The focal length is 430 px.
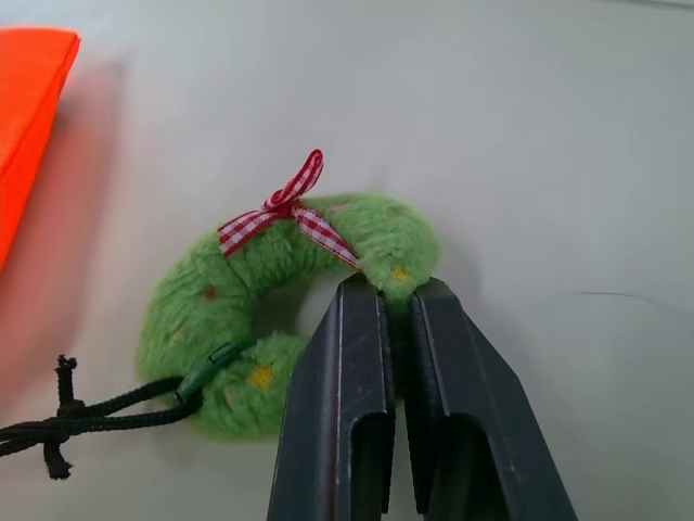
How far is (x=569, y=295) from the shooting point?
101mm

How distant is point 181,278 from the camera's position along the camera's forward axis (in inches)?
3.84

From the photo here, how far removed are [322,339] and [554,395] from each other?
0.173 ft

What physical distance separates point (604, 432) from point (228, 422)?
75 millimetres

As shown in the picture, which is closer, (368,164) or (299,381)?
(299,381)

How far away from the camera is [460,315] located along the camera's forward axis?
75 millimetres

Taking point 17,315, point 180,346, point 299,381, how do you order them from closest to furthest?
point 299,381
point 180,346
point 17,315

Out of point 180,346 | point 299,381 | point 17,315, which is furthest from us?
point 17,315

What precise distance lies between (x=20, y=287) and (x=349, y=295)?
110mm

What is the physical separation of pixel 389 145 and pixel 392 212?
0.05 m

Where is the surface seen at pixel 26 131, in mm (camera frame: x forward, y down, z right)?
(141, -43, -105)

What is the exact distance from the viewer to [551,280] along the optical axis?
10.3 centimetres

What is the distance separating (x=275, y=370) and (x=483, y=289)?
0.05m

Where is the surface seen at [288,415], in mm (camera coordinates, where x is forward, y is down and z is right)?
(61, 22, -8)

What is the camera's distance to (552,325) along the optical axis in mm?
98

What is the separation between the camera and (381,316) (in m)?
0.07

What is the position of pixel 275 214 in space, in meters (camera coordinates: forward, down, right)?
(0.103, -0.011, -0.016)

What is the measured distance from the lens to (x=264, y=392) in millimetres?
86

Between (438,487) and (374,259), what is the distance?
4.2cm

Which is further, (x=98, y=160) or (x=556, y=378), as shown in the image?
(x=98, y=160)

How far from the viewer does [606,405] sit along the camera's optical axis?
0.09 metres

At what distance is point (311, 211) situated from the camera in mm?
100
